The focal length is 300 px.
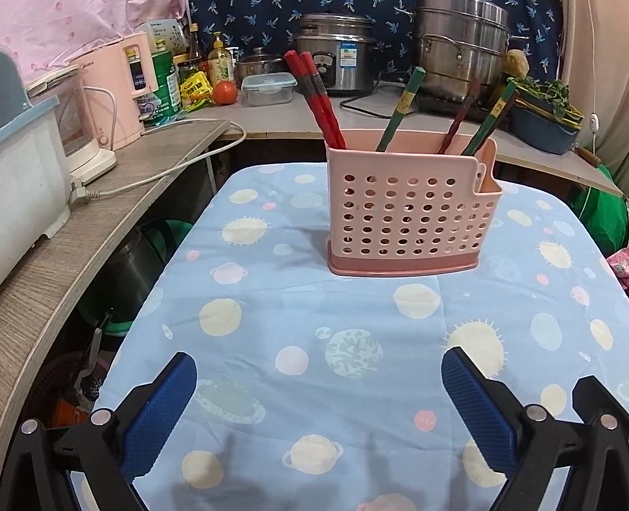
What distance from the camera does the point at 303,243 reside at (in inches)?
14.87

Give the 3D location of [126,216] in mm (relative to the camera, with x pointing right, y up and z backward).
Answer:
(-239, 51, -327)

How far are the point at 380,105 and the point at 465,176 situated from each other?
59.8cm

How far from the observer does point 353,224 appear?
0.961 feet

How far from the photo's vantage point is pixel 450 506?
5.90 inches

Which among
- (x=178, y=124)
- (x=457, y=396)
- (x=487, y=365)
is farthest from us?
(x=178, y=124)

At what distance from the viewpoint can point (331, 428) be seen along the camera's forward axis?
211mm

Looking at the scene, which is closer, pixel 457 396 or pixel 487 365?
pixel 457 396

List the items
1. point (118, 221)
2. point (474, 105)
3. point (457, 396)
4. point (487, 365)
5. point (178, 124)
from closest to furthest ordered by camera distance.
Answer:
point (457, 396)
point (487, 365)
point (118, 221)
point (178, 124)
point (474, 105)

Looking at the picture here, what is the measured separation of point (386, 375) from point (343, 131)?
0.23 meters

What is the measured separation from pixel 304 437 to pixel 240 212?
12.84 inches

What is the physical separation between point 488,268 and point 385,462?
0.26m

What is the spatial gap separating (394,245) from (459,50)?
2.062 ft

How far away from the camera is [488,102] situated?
67.9 centimetres

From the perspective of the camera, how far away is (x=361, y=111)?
26.41 inches

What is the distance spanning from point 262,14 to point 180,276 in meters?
1.07

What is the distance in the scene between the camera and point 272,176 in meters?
0.52

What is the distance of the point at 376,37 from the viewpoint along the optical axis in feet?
2.90

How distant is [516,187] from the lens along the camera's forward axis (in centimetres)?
48.7

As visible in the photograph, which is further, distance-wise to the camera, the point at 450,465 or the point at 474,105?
the point at 474,105

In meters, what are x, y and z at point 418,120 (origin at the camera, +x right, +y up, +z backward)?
(0.254, 0.334, -0.659)

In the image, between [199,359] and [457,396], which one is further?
[199,359]

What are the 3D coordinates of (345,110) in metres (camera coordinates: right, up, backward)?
(0.078, 0.366, -0.695)
